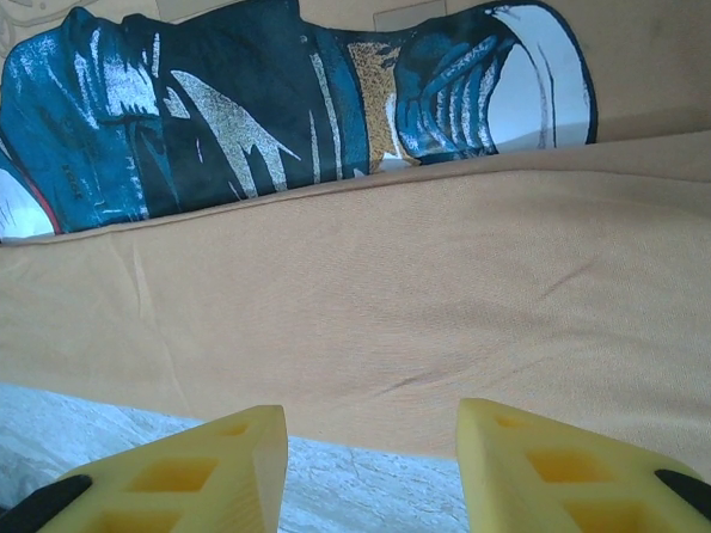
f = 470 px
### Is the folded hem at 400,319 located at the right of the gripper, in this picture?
Yes

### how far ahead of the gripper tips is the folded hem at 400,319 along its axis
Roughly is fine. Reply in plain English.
Moving straight along its axis, the tool tip reaches the level of the folded hem at 400,319 after 7 centimetres.

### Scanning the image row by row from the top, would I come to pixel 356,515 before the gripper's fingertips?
No.

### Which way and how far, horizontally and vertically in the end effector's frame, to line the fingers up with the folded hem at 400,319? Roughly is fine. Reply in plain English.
To center the folded hem at 400,319 on the tool axis, the gripper moves 1 centimetre right and 2 centimetres down.

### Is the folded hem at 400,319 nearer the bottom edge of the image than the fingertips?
No.

